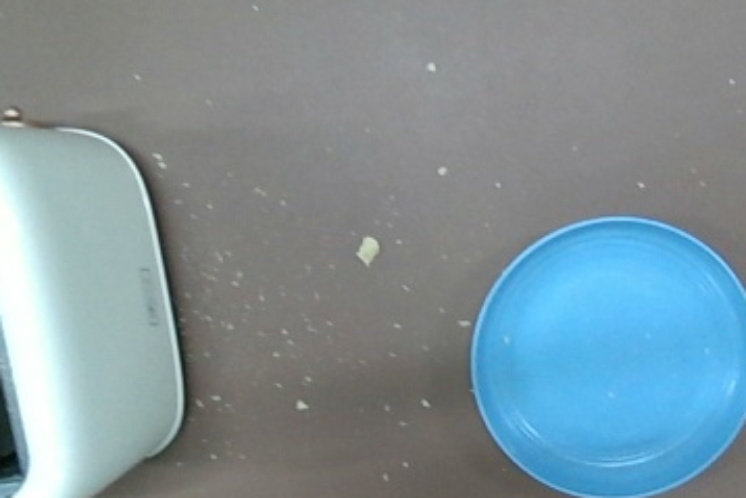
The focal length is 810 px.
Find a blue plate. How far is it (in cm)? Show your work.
Pixel: (617, 353)
Opposite edges: (515, 461), (718, 257)
Size in pixels = sqrt((718 - 515)^2 + (461 - 257)^2) = 288 px
True size: about 19.8 cm
Distance = focal length * true size / size in pixels = 810 * 19.8 / 288 = 55.7 cm
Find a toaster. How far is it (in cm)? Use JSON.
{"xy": [15, 228], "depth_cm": 40.5}
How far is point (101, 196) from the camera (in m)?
0.482
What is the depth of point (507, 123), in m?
0.553
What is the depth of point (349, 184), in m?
0.559
